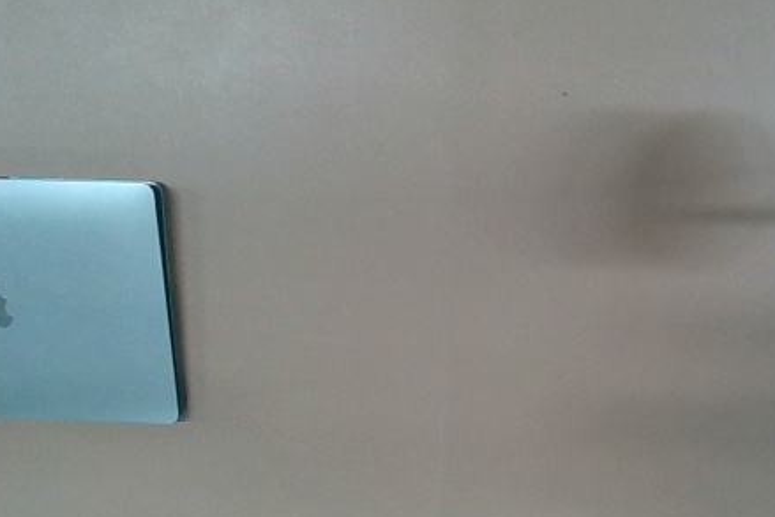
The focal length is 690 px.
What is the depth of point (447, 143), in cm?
55.4
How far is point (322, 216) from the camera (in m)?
0.568
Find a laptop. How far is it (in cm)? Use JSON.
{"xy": [46, 274], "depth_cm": 57.4}
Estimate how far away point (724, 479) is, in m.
0.618
